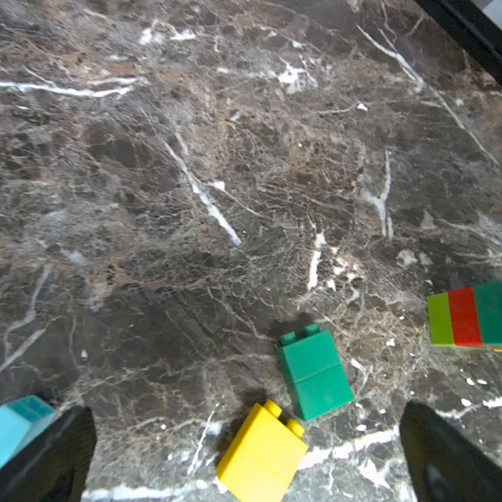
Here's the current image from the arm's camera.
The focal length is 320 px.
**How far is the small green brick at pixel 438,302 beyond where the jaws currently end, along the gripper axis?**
10.9 centimetres.

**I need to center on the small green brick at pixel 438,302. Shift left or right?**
Right.

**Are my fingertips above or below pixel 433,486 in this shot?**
Above.

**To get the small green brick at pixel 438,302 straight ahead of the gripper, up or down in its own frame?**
Down.

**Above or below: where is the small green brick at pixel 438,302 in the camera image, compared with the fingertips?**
Above.

